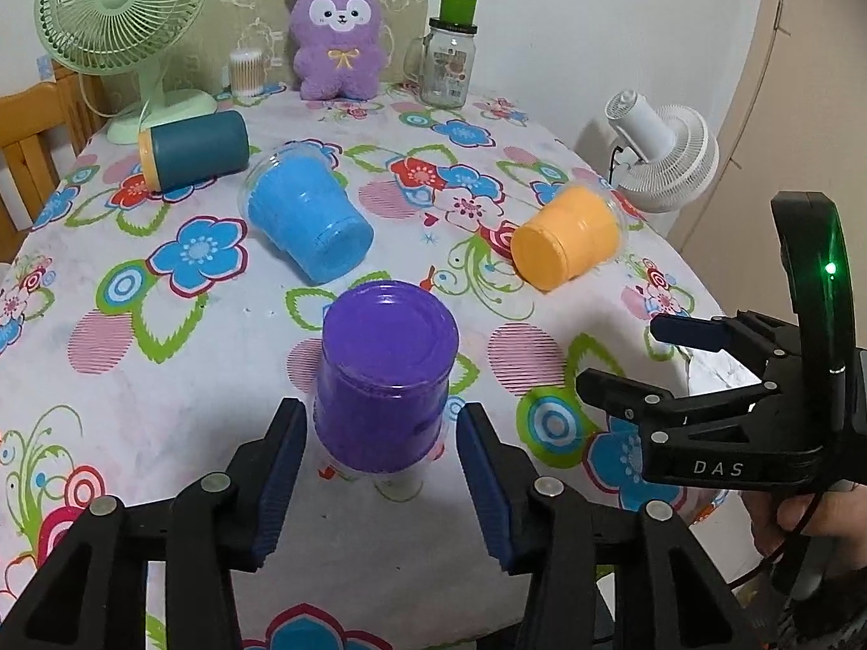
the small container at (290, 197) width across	6.0 cm
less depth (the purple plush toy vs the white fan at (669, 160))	the purple plush toy
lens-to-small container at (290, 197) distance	24.5 cm
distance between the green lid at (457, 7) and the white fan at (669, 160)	54.9 cm
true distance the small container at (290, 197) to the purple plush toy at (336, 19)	39.9 cm
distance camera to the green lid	42.6 cm
